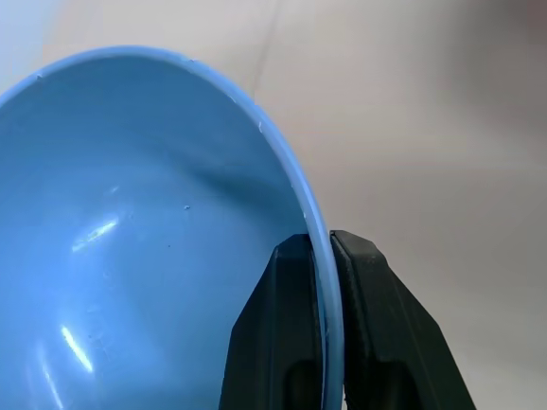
Depth check: is the spot at <31, 312> in front of the spot at <47, 107> from the camera's point of view? Yes or no? -> No
Depth check: is the spot at <116, 326> in front of the spot at <255, 63> from the camera's point of view? Yes or no? -> Yes
The spot at <224, 222> — depth? Use a full sentence. -> The range from the camera to the spot at <224, 222> is 0.123 m.
I'd like the distance from the camera to the spot at <28, 403>. Use a full sentence. -> The z-distance from the camera to the spot at <28, 403> is 0.133 m.
How far is the spot at <31, 312> from the spot at <47, 107>? Use a full sentence. -> distance from the spot at <31, 312> to the spot at <47, 107> is roughly 0.079 m
In three-dimensional space, how far apart are the spot at <255, 63> and the spot at <116, 326>? Use a full sentence. -> distance from the spot at <255, 63> to the spot at <116, 326> is roughly 0.230 m
Guess how far the spot at <17, 394> is from the lens. Use a full sentence. -> Looking through the camera, the spot at <17, 394> is about 0.134 m away.
